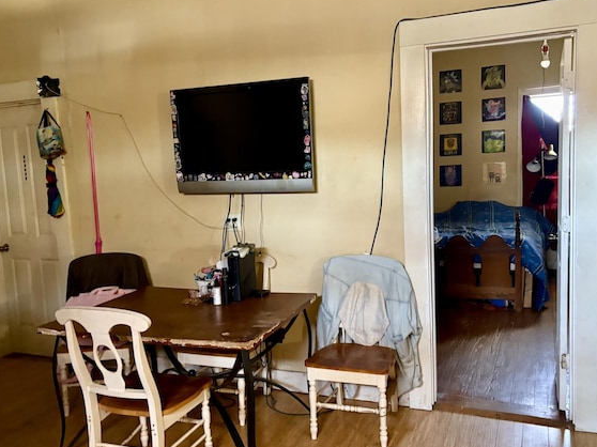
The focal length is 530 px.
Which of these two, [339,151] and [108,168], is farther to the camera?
[108,168]

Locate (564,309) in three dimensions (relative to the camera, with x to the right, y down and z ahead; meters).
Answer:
(1.38, 0.45, 2.75)

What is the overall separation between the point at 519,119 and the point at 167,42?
440 cm

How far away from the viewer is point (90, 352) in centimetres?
295

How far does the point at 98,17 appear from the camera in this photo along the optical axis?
11.5 ft

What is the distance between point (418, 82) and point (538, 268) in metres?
2.81

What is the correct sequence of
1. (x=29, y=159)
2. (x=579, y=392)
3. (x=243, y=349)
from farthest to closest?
(x=29, y=159), (x=579, y=392), (x=243, y=349)

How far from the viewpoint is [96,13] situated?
3514 mm

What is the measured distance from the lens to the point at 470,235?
4.91 meters

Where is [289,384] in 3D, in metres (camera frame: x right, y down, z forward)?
(-0.06, 0.99, 3.26)

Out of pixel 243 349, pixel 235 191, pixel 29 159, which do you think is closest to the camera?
pixel 243 349

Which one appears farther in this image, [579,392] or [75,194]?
[75,194]

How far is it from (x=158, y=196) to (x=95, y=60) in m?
1.00

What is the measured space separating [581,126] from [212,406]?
8.09ft

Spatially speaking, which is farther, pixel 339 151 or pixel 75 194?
pixel 75 194

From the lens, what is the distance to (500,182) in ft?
20.7

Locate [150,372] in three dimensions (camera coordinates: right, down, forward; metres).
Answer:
(-0.59, 0.59, 2.11)

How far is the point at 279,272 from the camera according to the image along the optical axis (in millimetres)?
3222

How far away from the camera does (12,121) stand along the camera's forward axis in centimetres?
400

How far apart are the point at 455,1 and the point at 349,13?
551 mm

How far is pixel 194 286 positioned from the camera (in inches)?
137

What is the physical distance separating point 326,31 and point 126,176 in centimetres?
163

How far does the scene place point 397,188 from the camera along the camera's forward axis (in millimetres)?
2889
